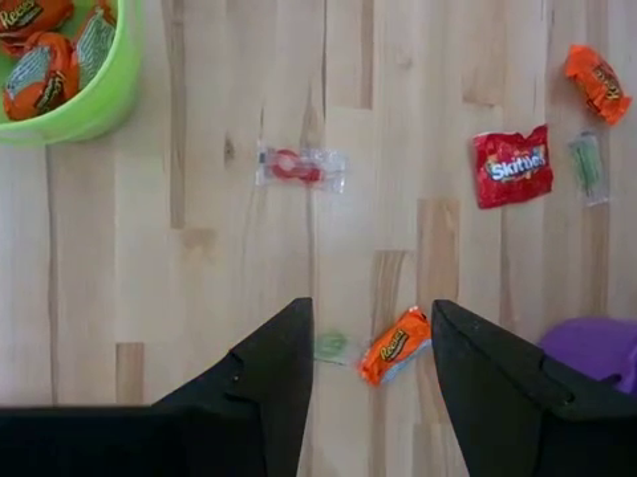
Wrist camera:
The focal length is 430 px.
* **the small orange packet at (589,70) above/below tool axis (wrist cam):** up 7.1 centimetres
* **the small orange packet at (589,70) horizontal offset from tool tip:** right 23.3 centimetres
* **fingertip-to-red candy packet at (510,157) lateral offset:** right 15.3 centimetres
* **fingertips to the red candy packet at (510,157) along approach axis:** 31.0 centimetres
* **the small orange packet at (589,70) forward separation from the jaw tips along the tool axis:** 34.6 centimetres
